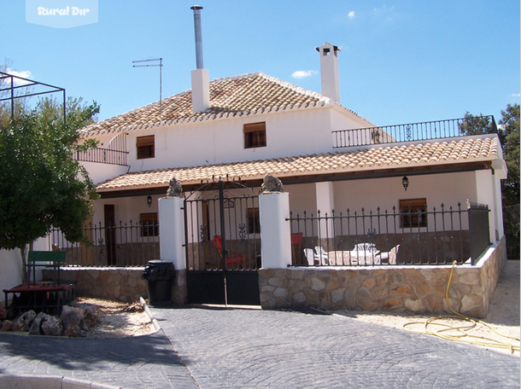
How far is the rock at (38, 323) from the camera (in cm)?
765.6
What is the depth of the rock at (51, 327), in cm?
757.4
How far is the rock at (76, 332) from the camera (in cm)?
760.2
